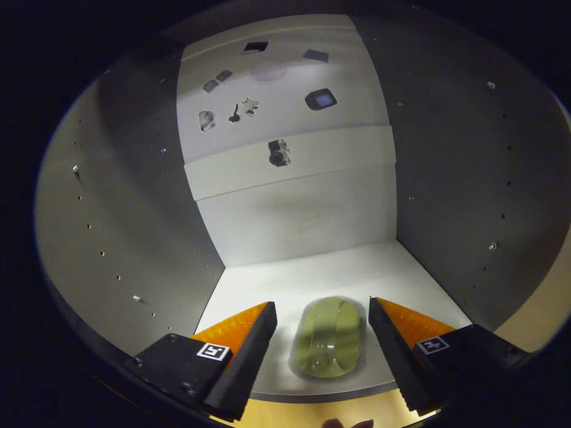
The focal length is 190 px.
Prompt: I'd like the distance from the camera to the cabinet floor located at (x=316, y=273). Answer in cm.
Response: 28.7 cm.

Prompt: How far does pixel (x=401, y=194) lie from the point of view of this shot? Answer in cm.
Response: 26.7 cm.

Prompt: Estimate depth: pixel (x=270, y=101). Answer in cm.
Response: 24.6 cm.

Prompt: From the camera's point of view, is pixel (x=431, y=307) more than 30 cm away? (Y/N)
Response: N.

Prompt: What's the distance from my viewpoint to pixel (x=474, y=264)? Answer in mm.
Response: 117 mm.

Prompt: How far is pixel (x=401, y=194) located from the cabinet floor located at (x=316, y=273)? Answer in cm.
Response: 19.9 cm.

